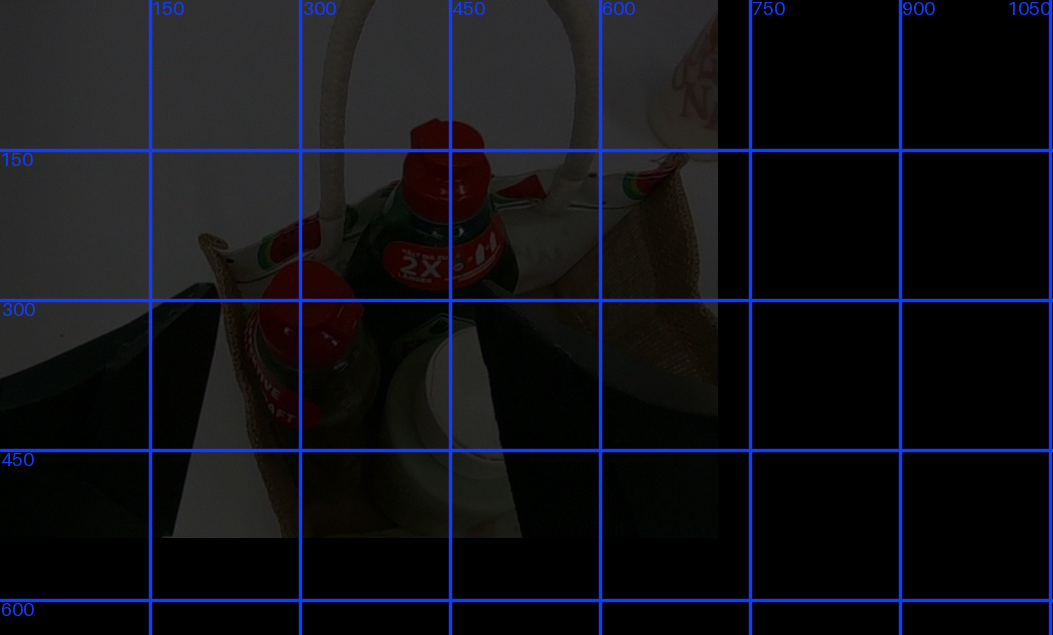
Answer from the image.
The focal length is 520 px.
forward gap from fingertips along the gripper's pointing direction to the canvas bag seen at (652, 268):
2.2in
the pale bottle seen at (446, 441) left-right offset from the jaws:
Right: 1.4in
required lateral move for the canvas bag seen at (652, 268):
Right
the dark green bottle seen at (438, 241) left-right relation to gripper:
Right
